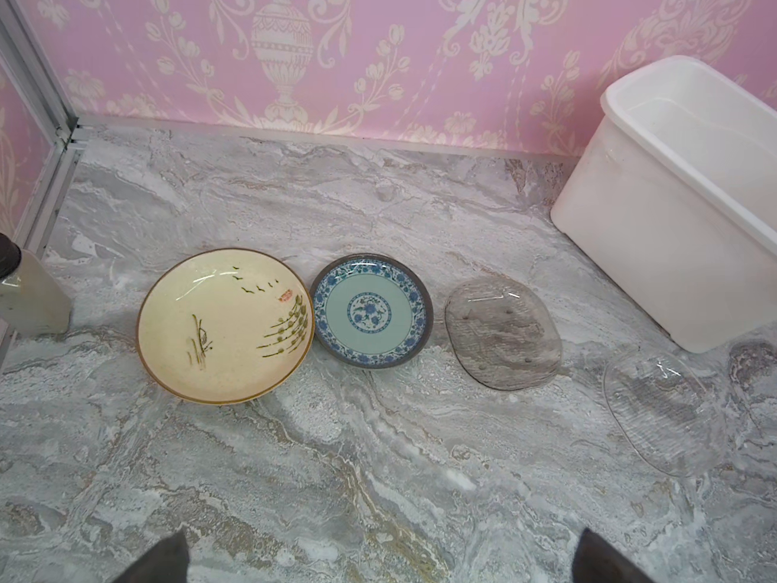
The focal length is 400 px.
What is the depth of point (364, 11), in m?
0.511
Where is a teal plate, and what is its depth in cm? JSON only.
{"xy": [370, 298], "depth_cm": 49.7}
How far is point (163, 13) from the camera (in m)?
0.496
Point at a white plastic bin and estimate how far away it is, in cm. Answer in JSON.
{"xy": [725, 217], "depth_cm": 41.8}
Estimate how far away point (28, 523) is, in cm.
34.1
